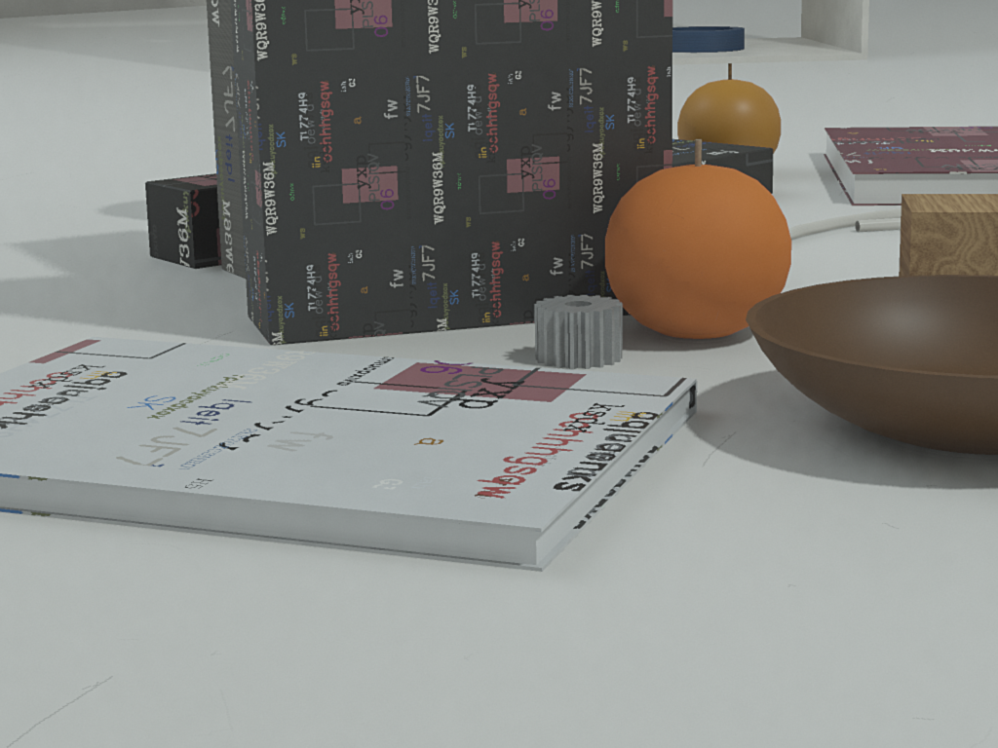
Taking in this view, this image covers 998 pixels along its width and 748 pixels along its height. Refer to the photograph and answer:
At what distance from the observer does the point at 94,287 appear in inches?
32.48

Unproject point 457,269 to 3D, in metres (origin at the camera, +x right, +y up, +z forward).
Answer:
(-0.017, 0.042, 0.718)

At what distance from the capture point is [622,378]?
0.597 meters

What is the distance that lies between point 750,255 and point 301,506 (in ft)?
0.833

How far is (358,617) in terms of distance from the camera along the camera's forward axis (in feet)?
1.401

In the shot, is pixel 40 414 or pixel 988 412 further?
pixel 40 414

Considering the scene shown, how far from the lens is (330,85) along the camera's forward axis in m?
0.687

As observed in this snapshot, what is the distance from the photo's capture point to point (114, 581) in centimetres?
45.4

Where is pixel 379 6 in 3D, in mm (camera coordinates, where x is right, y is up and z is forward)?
(-45, 140, 685)

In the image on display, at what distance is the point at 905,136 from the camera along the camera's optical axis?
1.161 m

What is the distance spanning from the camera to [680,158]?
39.93 inches

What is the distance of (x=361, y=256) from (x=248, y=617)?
0.297 m

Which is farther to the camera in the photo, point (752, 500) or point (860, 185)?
point (860, 185)

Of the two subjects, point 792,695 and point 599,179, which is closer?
point 792,695

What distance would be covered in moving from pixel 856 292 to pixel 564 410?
0.437ft

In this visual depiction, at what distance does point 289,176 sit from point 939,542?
1.044ft

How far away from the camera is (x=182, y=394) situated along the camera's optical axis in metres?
0.587

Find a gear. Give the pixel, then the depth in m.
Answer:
(578,331), 0.656 m
